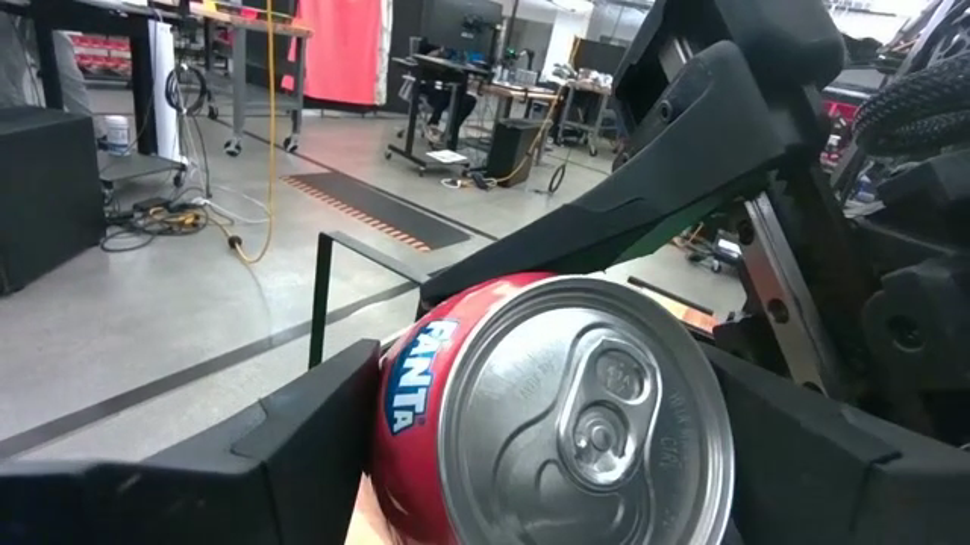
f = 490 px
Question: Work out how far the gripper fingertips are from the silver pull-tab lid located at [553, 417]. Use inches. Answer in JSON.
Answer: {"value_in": 1.4}

